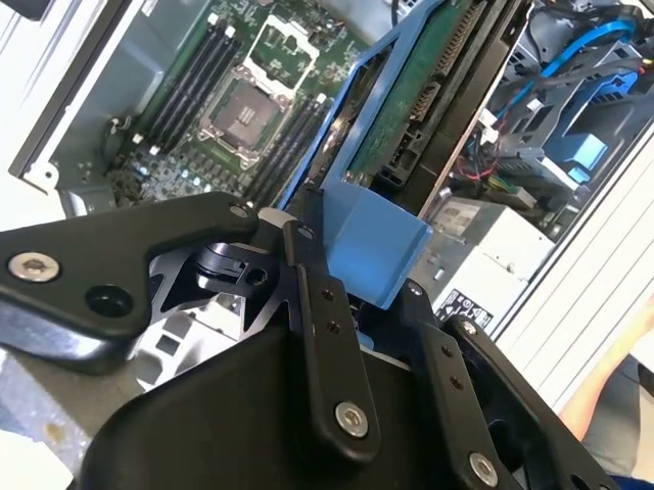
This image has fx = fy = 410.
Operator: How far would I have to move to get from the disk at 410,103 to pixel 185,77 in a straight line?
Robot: Around 36.6 cm.
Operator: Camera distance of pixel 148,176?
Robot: Around 45.2 cm.
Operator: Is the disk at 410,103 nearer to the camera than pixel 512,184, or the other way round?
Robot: The disk at 410,103.
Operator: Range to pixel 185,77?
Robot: Around 43.6 cm.
